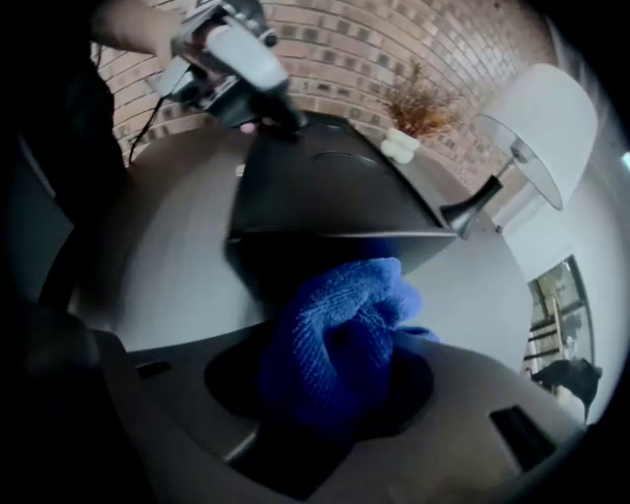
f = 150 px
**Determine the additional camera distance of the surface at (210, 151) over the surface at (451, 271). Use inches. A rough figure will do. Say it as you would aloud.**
Two inches

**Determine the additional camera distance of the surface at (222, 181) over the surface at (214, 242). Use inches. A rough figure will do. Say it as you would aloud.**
Two inches

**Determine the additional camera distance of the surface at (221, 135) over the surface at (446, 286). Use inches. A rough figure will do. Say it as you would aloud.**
Four inches

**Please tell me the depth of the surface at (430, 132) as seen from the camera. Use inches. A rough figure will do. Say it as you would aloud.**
Ten inches

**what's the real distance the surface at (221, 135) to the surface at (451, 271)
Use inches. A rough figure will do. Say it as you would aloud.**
Twenty-one inches

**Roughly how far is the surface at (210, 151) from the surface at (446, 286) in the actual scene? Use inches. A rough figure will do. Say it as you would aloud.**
Eighteen inches

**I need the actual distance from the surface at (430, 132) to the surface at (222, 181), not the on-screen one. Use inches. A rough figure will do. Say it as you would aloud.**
Eighteen inches

